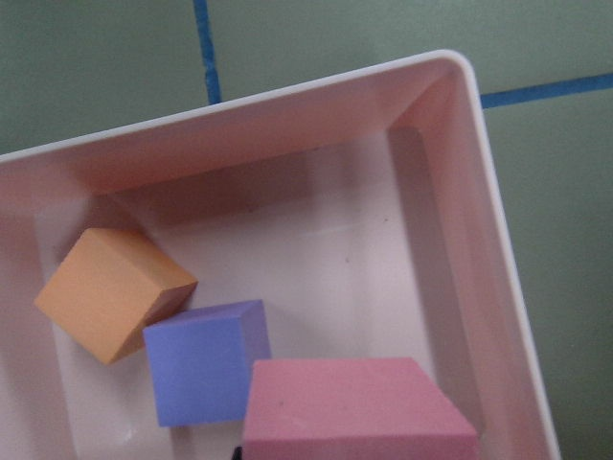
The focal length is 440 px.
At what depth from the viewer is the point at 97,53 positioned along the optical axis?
34.5 cm

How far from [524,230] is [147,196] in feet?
0.899

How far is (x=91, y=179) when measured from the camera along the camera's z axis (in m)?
0.299

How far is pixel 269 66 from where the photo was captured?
0.329 m

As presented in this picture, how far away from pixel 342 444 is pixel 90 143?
204 mm

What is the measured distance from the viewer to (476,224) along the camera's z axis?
0.240 m

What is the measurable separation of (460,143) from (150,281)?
7.78 inches

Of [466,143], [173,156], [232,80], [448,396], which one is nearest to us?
[466,143]

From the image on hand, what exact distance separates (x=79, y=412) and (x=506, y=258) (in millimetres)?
323

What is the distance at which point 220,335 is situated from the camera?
26.6 cm

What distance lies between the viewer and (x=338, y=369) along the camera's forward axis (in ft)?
0.469

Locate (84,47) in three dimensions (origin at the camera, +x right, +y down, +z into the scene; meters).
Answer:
(-0.175, -0.142, 0.346)

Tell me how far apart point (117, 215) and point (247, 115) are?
0.518 feet

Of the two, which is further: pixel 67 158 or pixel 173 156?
pixel 173 156

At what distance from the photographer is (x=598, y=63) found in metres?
0.303

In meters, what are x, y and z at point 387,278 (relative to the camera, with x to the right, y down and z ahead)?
(0.056, 0.035, 0.313)

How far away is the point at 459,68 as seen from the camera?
0.216m

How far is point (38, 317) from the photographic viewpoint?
1.093ft

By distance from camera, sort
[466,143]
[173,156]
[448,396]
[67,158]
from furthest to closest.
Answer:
[448,396] → [173,156] → [67,158] → [466,143]

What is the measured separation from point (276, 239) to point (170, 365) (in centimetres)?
11.1

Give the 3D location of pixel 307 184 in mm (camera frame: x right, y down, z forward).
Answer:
(0, -32, 322)

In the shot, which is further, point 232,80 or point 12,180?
point 232,80

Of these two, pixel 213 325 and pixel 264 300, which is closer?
pixel 213 325
